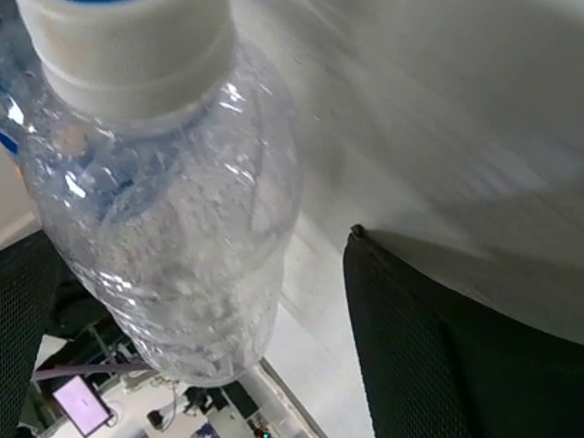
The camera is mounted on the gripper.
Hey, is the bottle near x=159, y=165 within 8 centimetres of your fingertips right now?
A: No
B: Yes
B: Yes
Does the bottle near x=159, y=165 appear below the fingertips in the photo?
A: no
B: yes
A: no
